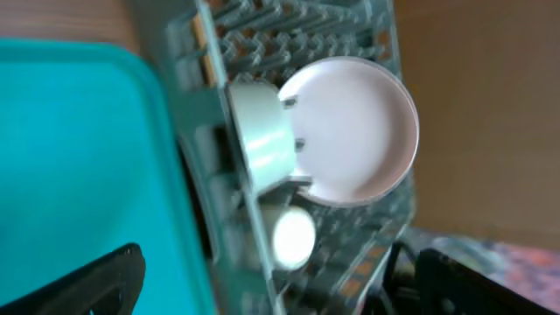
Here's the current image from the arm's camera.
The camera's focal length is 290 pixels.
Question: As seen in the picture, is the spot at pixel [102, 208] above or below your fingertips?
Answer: Above

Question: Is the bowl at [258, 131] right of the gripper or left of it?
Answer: Left

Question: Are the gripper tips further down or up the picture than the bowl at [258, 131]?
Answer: Down

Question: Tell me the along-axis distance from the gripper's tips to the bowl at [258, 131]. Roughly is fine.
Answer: 0.17 metres

